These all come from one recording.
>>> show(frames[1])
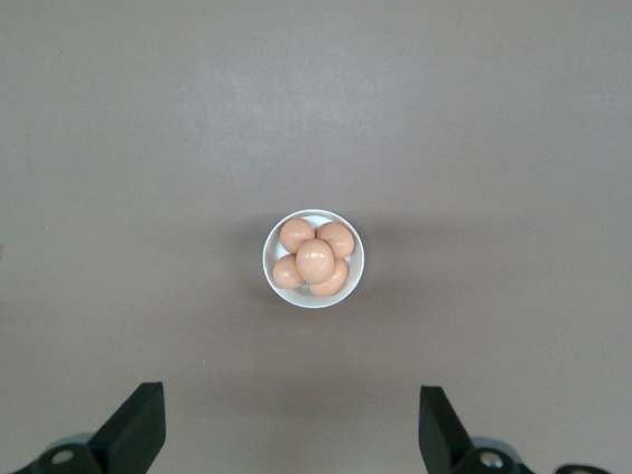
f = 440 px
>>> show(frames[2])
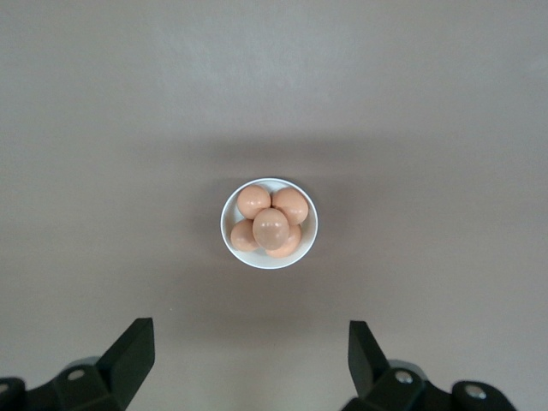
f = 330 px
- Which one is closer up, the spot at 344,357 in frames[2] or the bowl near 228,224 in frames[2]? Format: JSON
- {"answer": "bowl near 228,224 in frames[2]"}
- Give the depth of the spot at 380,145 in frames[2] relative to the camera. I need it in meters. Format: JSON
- {"answer_m": 0.426}
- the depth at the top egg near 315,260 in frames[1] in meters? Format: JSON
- {"answer_m": 0.488}
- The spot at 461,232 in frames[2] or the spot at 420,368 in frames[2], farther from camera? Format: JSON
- {"answer": "spot at 420,368 in frames[2]"}
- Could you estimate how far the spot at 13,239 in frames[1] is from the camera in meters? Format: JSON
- {"answer_m": 0.550}
